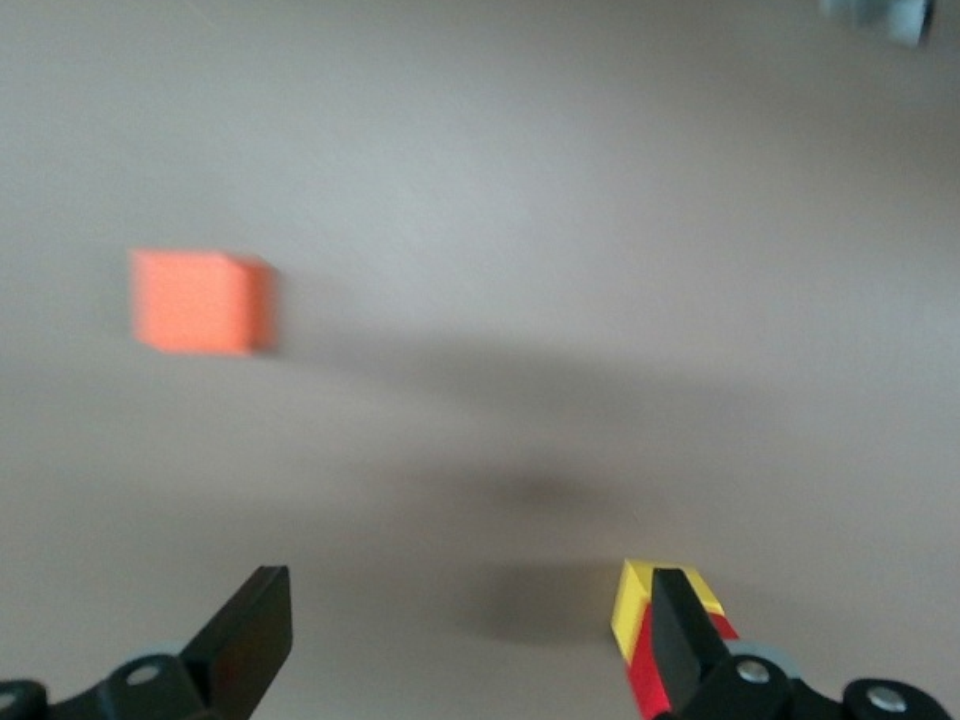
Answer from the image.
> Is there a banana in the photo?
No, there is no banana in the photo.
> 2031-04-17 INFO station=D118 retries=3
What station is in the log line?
D118
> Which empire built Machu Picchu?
The Inca Empire
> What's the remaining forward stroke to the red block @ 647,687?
15.2 centimetres.
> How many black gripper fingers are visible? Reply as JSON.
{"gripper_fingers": 2}
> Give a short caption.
Gripper above colourful blocks on grey
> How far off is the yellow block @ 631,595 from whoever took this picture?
38.8 centimetres.
